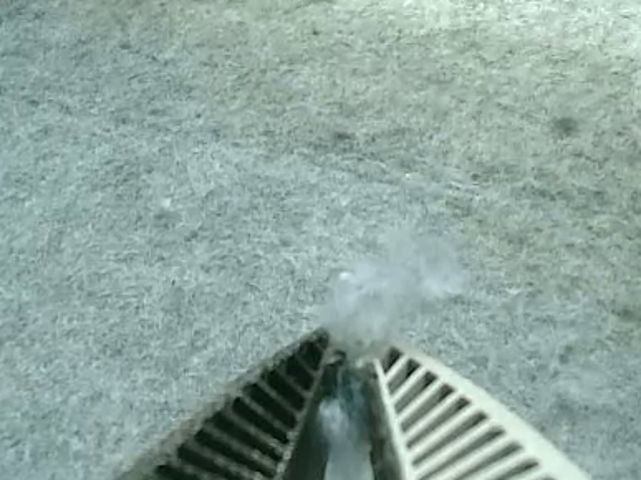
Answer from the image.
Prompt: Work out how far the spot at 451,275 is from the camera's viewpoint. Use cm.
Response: About 20.1 centimetres from the camera.

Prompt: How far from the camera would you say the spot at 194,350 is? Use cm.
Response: 21.0 centimetres.

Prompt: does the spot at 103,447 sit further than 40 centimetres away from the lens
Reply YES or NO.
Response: NO

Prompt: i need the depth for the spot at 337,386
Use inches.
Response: I'd say 4.9 inches.

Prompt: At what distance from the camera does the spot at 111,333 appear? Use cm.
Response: 21.9 centimetres, roughly.

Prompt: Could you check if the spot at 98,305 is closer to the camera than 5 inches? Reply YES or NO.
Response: NO

